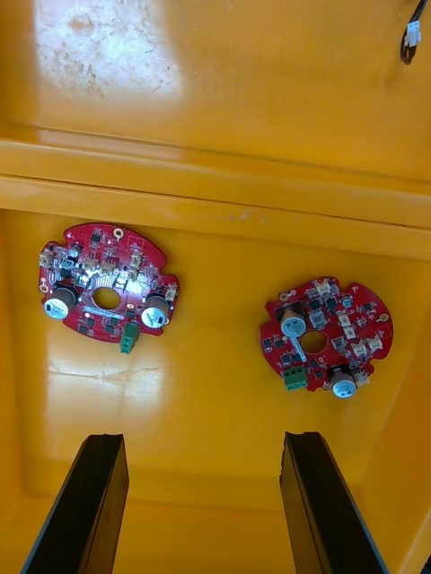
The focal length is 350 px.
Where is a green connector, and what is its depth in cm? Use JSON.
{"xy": [296, 378], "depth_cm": 25.7}
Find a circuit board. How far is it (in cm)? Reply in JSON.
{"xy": [355, 327], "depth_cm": 24.3}
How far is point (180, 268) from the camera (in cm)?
23.9
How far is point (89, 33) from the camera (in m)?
0.192
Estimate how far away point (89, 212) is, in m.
0.162
